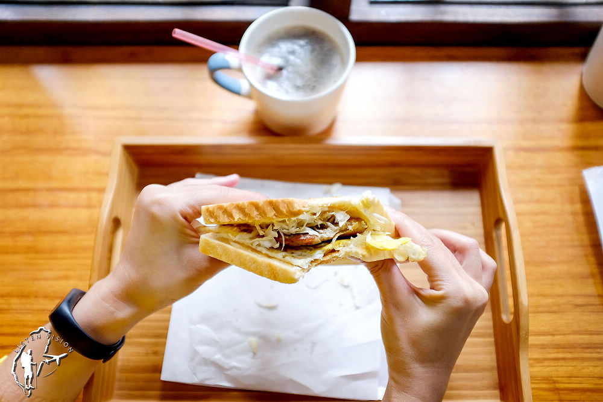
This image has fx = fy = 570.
The z-distance from the camera to the meat patty is 35.1 cm.
The white ceramic mug at 282,106 has a depth from the camera of 41.9 cm.
The distance between the camera and the sandwich comes out to 35.4 cm.
The spot at 265,32 is at a depth of 43.8 cm.
The direct distance between the white ceramic mug at 282,106 and the spot at 159,13 works out to 15.8 cm.
Seen from the camera, the pink drinking straw lies at a depth of 42.0 cm.
